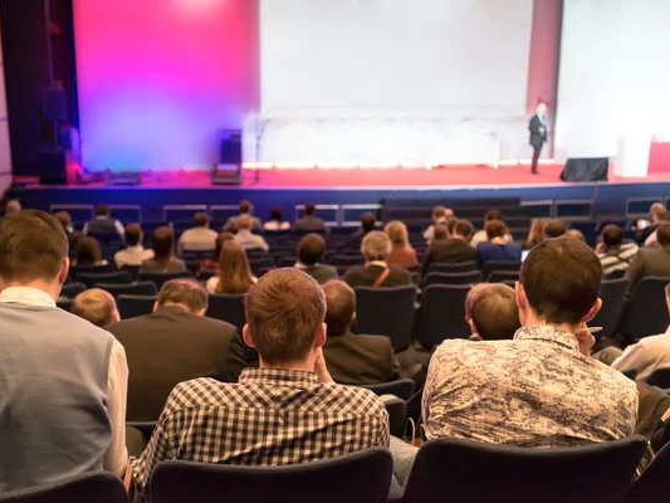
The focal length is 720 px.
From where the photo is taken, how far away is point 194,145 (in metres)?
14.4

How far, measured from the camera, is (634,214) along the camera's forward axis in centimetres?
1318

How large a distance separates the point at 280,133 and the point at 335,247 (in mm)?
6329

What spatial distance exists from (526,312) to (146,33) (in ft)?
43.0

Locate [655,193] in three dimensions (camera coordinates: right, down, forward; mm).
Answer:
(5816, -1061, 13112)

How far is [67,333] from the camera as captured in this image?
2022 mm

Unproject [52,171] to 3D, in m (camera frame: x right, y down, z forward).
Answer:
(-4.99, -1.41, 12.58)

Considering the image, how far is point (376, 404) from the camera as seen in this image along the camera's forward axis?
6.39 ft

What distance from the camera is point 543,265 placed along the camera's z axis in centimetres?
210

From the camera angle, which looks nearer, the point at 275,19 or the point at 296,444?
the point at 296,444

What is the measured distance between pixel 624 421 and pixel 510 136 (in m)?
13.6

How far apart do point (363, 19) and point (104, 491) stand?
13.5 m

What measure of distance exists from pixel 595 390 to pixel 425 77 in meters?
13.2

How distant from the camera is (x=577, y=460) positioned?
1842mm

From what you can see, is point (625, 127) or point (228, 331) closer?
point (228, 331)

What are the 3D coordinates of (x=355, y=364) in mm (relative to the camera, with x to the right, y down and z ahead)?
(95, 533, 3404)

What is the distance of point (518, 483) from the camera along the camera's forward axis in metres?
1.87

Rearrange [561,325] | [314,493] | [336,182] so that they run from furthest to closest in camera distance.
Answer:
[336,182] → [561,325] → [314,493]

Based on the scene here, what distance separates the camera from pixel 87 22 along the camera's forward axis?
1346 centimetres

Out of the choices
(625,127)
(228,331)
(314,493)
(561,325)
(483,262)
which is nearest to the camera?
(314,493)

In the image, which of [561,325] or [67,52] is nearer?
[561,325]

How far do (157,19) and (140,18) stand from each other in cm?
33

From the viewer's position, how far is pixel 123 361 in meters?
2.13
